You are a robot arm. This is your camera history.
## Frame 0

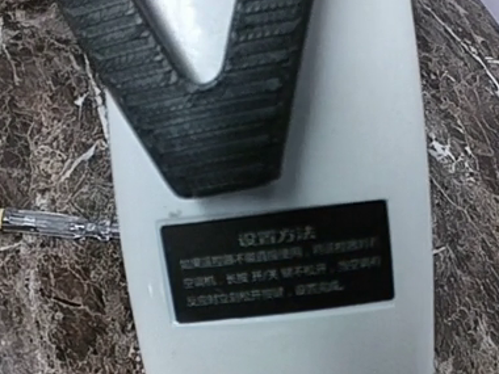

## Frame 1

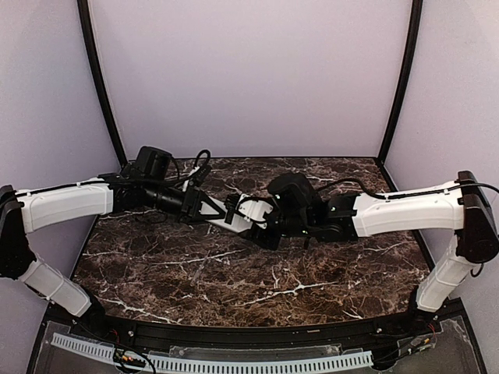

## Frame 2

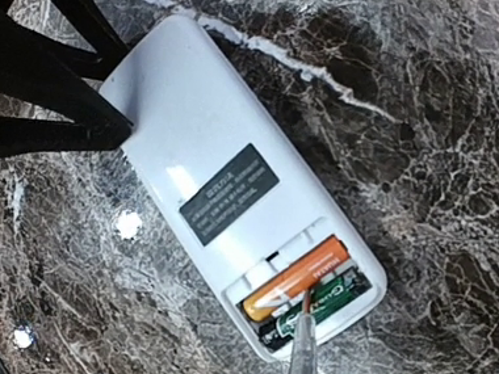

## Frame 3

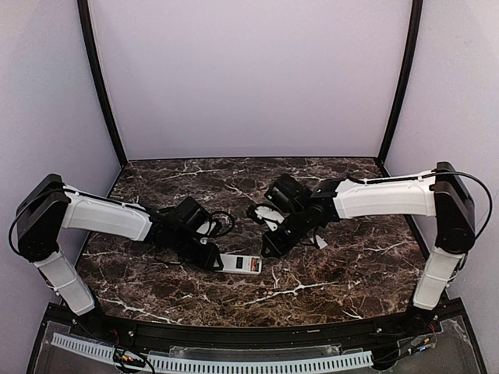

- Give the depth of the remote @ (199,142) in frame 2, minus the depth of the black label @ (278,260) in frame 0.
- 0.08 metres.
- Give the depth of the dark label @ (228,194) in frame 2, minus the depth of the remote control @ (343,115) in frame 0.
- 0.08 metres.
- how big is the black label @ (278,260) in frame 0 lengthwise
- ~0.04 metres.
